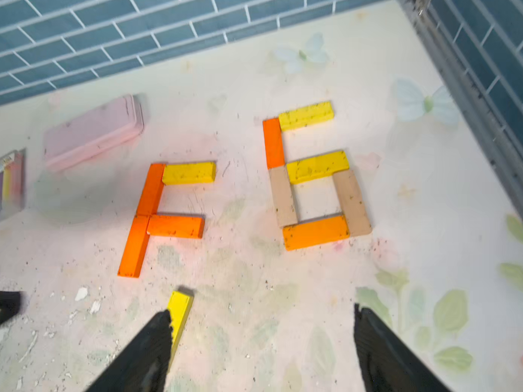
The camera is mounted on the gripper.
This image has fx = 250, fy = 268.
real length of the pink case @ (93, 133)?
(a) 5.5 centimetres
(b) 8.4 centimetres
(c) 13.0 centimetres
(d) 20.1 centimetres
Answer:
d
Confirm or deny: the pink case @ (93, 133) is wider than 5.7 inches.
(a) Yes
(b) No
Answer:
b
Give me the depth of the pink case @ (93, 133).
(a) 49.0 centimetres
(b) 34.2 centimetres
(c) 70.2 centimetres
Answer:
a
